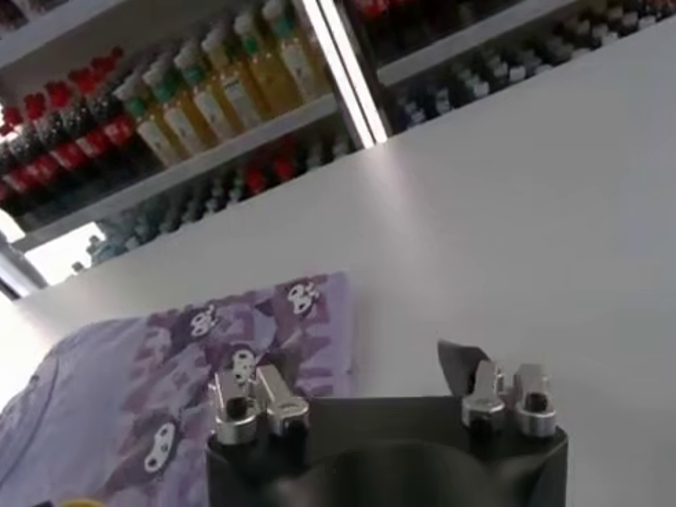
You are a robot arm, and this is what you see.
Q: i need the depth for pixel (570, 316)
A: 235 millimeters.
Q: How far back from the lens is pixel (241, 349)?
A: 318 millimeters.
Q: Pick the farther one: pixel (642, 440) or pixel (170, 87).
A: Pixel (170, 87).
